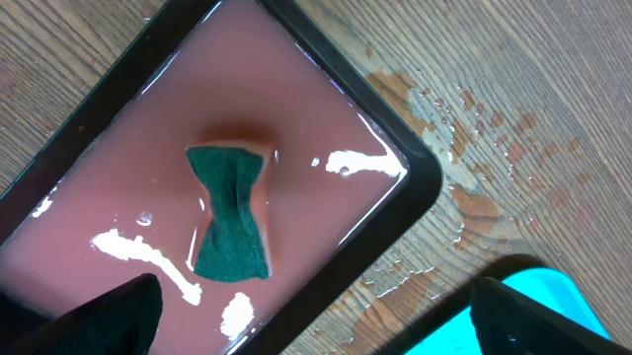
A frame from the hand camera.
<question>Give the straight-line distance between the green sponge @ [227, 167] and the tool tip. Report lengths in centimeters.</question>
<answer>roughly 11.7 cm</answer>
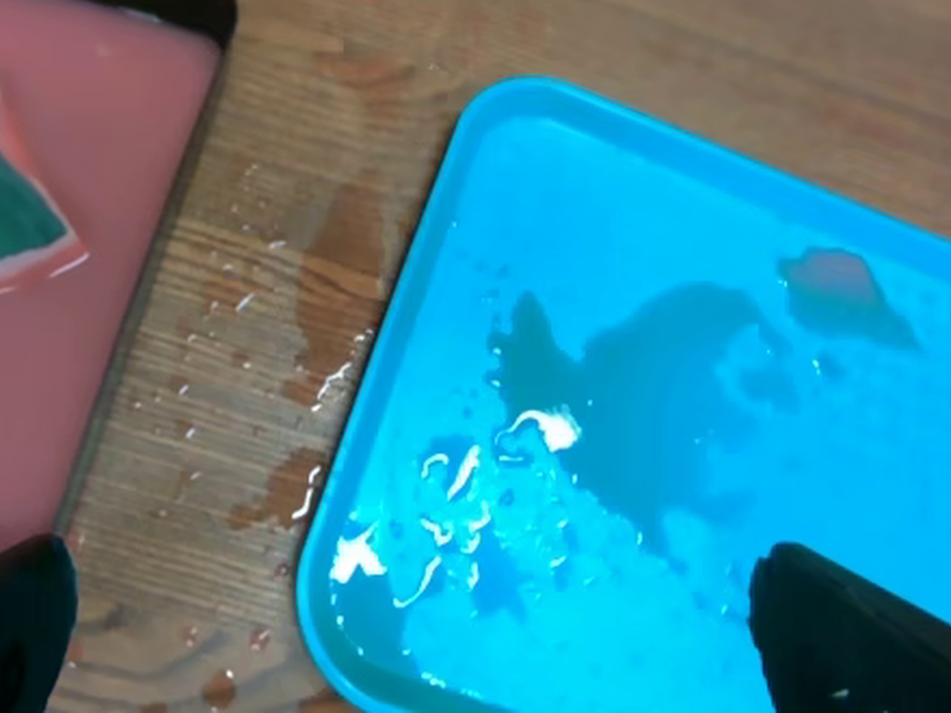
<question>Give the straight-line distance between the tray @ [703, 368] and the tool tip. Report lengths in centimeters.</question>
<answer>roughly 27.8 cm</answer>
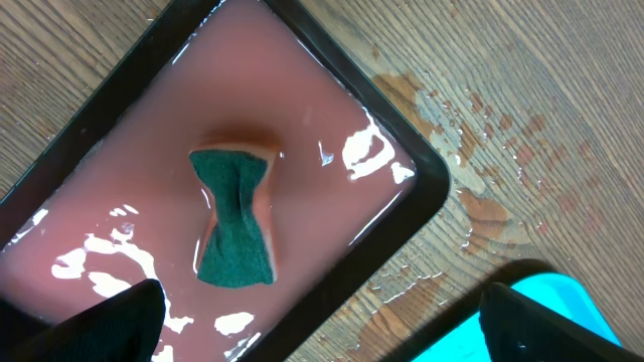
<question>Give the straight-line distance between the green sponge @ [231, 171] and the tool tip. Report lengths in centimeters.</question>
<answer>roughly 11.7 cm</answer>
